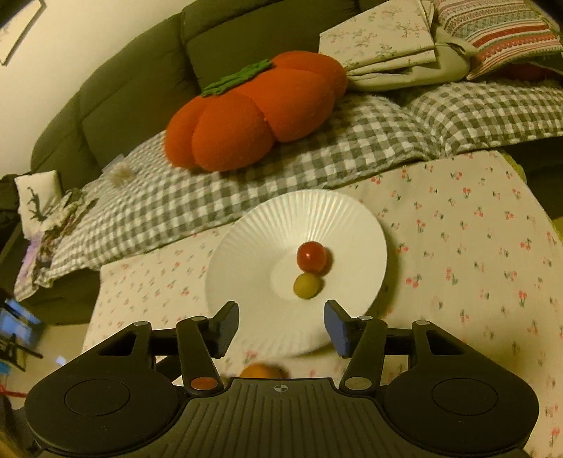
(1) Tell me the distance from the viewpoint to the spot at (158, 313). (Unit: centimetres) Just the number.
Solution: 36
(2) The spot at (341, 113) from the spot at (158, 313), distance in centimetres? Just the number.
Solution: 45
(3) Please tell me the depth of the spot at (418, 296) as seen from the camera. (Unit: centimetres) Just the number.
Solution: 24
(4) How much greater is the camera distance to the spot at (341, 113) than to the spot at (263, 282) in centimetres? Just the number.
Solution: 9
